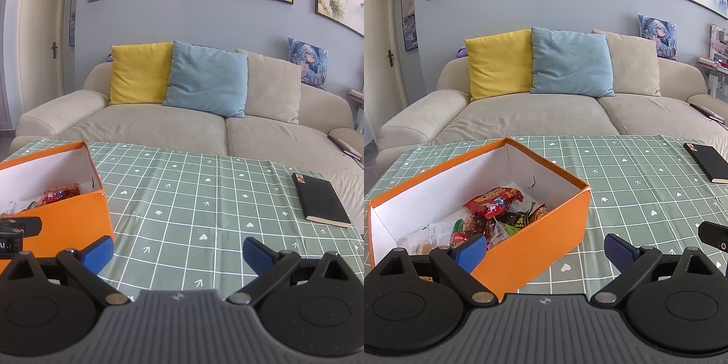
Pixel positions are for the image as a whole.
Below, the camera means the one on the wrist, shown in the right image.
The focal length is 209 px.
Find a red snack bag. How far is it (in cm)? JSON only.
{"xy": [495, 201], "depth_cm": 34.1}
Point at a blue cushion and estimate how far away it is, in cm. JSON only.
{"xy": [570, 63], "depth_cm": 94.7}
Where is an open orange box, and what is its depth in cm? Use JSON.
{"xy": [533, 238], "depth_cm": 23.0}
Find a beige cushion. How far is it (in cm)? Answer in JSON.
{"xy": [634, 65], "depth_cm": 98.7}
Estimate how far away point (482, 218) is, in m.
0.35
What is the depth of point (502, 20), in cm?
105.5
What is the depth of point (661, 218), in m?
0.36
